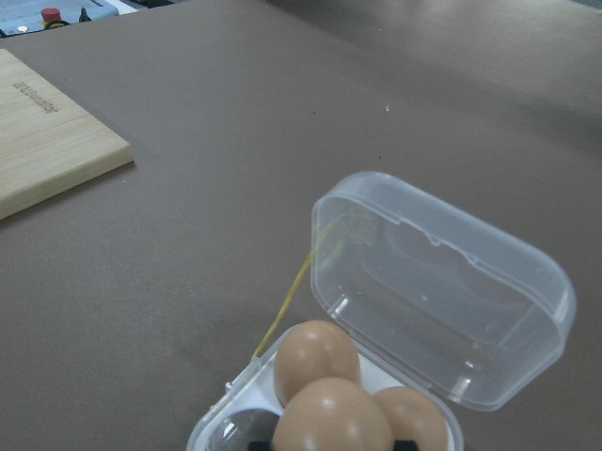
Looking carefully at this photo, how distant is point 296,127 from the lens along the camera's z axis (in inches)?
17.50

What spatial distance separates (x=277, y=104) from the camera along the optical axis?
1.553 feet

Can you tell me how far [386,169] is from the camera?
1.338 feet

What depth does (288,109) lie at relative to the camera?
1.538ft

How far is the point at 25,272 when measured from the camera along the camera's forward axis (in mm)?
286

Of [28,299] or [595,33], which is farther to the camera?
[595,33]

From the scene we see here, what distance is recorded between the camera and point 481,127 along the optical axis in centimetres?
48.2

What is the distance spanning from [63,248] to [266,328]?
0.505 ft

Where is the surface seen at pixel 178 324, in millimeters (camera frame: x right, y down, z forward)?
(-76, 60, 269)

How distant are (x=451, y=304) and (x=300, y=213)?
6.66 inches

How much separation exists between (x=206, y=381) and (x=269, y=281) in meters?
0.080

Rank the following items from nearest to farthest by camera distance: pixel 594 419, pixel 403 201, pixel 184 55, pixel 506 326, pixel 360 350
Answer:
pixel 403 201 < pixel 506 326 < pixel 360 350 < pixel 594 419 < pixel 184 55

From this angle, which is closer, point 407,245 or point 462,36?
point 407,245

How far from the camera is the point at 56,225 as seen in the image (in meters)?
0.317

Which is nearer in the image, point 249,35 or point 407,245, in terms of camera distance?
point 407,245

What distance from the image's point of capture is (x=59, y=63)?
49.0 cm

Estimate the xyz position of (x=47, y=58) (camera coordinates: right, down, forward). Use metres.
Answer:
(-0.288, -0.192, 0.494)

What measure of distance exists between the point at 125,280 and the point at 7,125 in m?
0.197

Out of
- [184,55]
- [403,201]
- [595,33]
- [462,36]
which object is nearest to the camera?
[403,201]

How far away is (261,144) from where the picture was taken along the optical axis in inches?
16.39

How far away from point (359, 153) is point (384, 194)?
269 mm

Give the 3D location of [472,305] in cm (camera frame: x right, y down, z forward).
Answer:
(7.8, 3.5, 19.8)

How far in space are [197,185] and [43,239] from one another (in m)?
0.119
